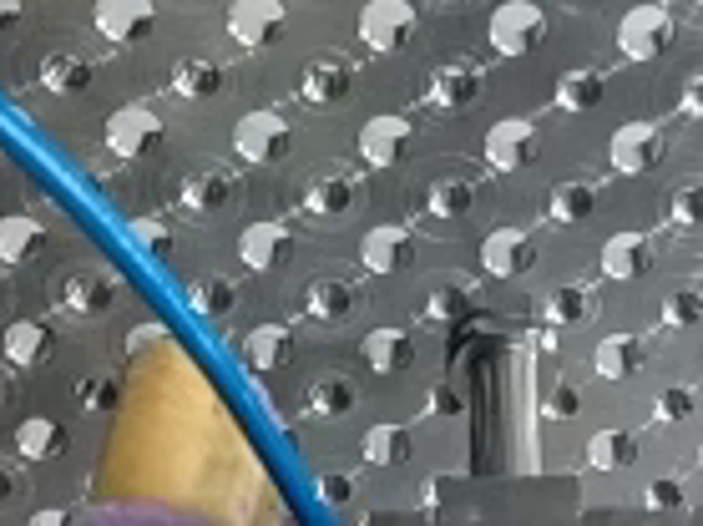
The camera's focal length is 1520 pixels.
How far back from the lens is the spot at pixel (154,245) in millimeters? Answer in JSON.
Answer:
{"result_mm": 256}
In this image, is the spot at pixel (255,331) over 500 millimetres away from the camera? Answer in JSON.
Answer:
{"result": false}
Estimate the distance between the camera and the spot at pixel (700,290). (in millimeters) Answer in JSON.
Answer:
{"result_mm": 251}
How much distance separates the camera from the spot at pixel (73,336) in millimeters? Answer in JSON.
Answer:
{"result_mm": 264}
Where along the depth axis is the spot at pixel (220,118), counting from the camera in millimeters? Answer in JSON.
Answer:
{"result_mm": 241}
